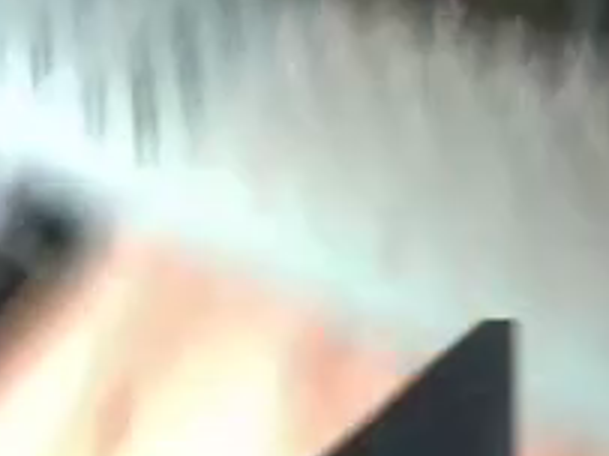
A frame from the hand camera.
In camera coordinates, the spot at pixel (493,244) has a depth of 187 millimeters.
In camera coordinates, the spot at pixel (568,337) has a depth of 173 millimeters.
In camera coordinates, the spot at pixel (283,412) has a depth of 355 millimeters.
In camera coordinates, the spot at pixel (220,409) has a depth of 364 millimeters.
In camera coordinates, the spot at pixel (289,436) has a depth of 349 millimeters.
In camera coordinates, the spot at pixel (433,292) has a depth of 186 millimeters.
